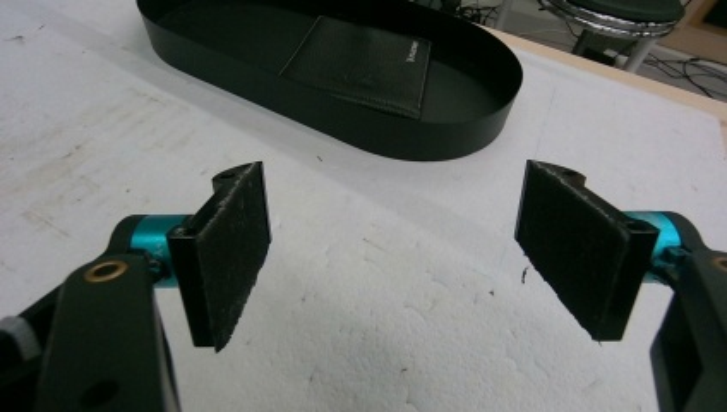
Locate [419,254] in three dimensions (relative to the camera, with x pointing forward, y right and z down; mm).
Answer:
(184, 28, 24)

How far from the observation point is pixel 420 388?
144mm

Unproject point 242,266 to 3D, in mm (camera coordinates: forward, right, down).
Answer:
(95, -31, 16)

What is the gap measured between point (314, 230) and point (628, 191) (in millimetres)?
194

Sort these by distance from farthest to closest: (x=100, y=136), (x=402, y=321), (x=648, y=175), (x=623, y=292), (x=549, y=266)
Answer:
(x=648, y=175), (x=100, y=136), (x=402, y=321), (x=549, y=266), (x=623, y=292)

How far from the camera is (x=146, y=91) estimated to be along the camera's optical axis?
247mm

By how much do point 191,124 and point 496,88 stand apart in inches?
8.54

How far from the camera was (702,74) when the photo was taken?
174.9 centimetres

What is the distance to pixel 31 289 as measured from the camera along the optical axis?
6.05 inches

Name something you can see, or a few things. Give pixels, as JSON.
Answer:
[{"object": "tray", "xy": [479, 110]}]

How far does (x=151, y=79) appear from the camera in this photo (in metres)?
0.256

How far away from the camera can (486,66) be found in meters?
0.292

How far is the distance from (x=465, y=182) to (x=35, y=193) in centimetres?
22.7

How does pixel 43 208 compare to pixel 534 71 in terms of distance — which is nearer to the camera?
pixel 43 208

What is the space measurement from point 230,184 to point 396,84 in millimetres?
185

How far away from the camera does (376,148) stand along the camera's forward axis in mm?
225

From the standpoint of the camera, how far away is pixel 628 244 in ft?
0.242

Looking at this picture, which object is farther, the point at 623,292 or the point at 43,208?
the point at 43,208
